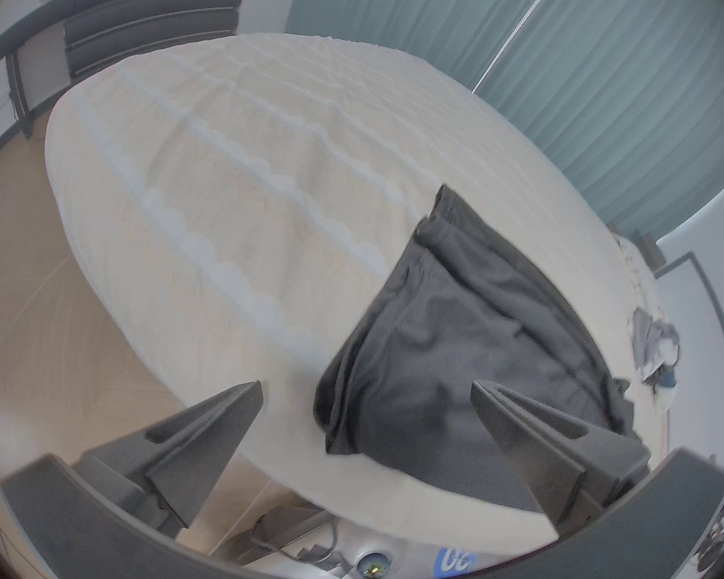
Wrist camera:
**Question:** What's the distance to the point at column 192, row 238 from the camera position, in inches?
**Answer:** 4.6 inches

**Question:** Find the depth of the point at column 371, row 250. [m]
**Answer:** 0.165 meters

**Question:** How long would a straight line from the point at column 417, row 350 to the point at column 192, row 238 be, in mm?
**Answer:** 157 millimeters

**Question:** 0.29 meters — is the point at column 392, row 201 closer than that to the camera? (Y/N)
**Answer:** Y

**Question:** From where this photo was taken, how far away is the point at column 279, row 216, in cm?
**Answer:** 14.6 centimeters

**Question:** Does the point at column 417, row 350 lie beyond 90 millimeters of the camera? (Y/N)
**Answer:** Y

